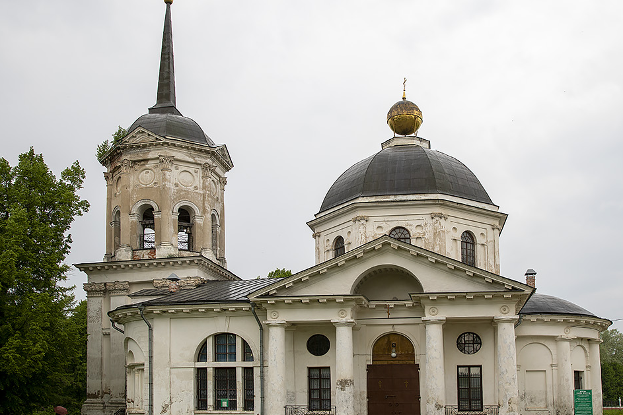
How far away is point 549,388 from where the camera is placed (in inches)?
1127

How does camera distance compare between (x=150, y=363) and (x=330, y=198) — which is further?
(x=330, y=198)

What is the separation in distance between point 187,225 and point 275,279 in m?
7.69

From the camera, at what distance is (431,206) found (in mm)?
30256

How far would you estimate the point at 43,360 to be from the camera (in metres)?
30.4

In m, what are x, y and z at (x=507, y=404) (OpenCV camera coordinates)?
(6.49, 6.54, 24.12)

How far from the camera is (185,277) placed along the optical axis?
106ft

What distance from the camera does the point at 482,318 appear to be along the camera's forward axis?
25301 millimetres

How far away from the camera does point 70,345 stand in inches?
1236

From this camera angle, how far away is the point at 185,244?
3497 centimetres

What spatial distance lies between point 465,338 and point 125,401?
48.5ft

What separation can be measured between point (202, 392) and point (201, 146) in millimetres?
11844

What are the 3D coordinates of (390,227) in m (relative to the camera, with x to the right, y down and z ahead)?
(3.27, 0.85, 30.59)

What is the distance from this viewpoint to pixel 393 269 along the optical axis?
1064 inches

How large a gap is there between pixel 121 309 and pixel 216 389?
520cm

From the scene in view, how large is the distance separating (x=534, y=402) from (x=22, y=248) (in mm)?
21443

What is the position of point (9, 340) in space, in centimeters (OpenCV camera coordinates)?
(-1147, 507, 2912)

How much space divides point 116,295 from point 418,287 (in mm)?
13895

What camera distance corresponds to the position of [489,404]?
2607 cm

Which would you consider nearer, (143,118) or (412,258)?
(412,258)

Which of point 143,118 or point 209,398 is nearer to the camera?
point 209,398
